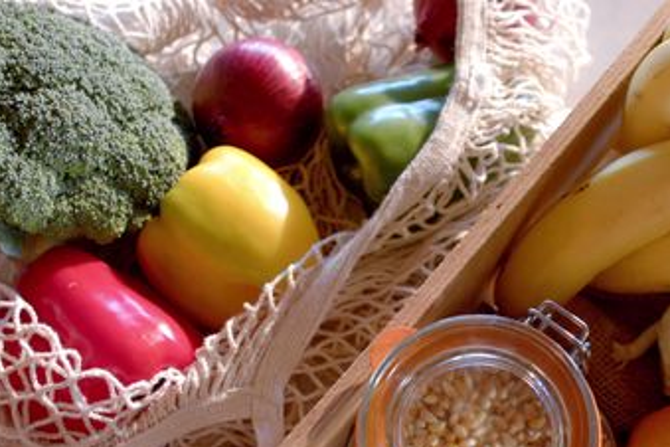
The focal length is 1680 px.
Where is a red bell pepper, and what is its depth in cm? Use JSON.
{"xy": [99, 327], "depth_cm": 81.8}
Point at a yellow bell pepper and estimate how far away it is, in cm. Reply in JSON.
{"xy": [224, 236], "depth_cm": 83.2}
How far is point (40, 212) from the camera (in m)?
0.810
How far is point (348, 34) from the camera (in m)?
0.905
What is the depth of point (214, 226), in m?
0.832
